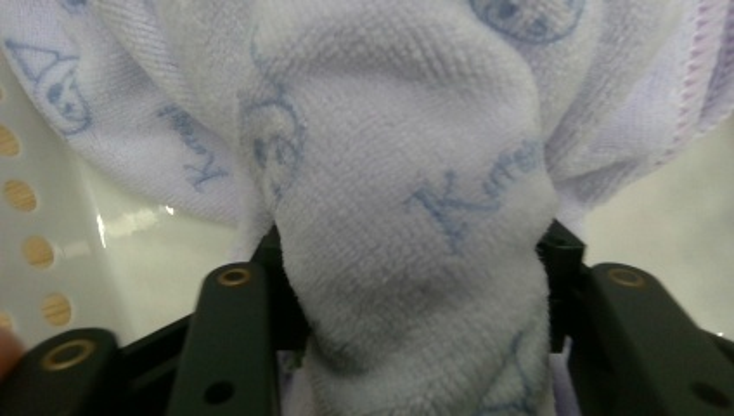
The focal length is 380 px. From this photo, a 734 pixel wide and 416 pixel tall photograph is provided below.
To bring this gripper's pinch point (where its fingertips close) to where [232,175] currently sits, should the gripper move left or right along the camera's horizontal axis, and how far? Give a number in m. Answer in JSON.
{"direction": "left", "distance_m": 0.044}

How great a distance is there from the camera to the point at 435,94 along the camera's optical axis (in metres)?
0.07

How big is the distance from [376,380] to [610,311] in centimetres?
4.2

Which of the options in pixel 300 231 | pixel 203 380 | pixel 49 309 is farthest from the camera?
pixel 49 309

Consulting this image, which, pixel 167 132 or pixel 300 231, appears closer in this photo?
pixel 300 231

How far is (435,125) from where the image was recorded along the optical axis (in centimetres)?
6.5

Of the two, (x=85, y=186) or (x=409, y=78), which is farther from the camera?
(x=85, y=186)

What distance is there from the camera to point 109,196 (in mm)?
104

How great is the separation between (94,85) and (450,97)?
3.45 inches

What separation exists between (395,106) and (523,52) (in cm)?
2.8

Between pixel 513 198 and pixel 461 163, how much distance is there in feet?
0.04

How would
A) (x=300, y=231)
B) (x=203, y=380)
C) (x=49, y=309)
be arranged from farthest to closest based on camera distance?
1. (x=49, y=309)
2. (x=300, y=231)
3. (x=203, y=380)

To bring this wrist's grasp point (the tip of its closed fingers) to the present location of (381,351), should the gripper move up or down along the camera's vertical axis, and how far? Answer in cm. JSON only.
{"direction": "down", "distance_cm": 1.9}

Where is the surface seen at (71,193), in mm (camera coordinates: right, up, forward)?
(-83, 4, 105)

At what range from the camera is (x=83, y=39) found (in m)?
0.09

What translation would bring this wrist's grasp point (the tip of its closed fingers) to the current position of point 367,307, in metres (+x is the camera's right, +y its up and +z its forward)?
(-0.009, -0.011, -0.044)

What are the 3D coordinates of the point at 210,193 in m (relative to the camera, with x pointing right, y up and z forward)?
(-0.040, 0.004, 0.096)

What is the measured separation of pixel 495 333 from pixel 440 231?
0.02m

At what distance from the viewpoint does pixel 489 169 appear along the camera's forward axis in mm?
64

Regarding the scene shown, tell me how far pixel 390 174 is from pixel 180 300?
0.09 meters

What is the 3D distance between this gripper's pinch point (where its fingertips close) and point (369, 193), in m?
0.05

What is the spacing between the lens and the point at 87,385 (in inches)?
2.03

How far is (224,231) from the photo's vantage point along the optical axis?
9.7cm

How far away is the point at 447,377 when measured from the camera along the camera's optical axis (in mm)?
65

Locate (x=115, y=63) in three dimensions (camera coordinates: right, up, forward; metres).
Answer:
(-0.063, 0.036, 0.093)

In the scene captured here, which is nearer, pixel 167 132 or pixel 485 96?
pixel 485 96

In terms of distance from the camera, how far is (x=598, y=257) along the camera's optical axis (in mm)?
112
